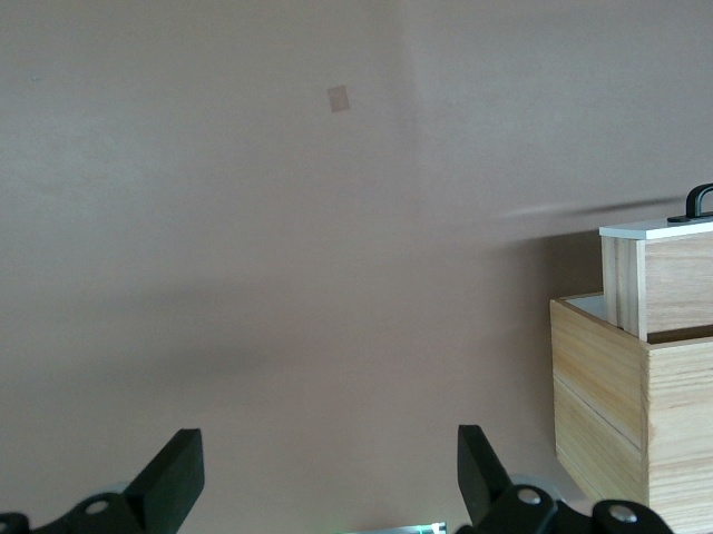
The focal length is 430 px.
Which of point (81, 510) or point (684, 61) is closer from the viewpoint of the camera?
point (81, 510)

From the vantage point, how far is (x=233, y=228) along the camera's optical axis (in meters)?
0.566

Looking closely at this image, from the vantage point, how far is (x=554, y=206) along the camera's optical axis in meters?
0.579

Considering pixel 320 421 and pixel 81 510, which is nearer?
pixel 81 510

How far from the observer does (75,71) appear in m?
0.522

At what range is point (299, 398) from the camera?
2.016 feet

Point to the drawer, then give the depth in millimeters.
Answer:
[670,267], 476 millimeters

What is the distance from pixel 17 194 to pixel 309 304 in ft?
1.304

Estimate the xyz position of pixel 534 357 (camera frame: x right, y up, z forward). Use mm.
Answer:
(250, -123, 618)

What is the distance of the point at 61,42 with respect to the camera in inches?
20.32

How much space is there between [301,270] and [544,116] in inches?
14.82

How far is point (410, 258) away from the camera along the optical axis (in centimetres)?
58.3

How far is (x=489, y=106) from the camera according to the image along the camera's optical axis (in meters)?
0.551

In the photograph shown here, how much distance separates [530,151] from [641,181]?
161 millimetres

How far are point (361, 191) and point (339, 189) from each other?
29 millimetres

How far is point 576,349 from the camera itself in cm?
55.1

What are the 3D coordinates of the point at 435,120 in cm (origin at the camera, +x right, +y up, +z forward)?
(9.6, 19.4, 55.1)
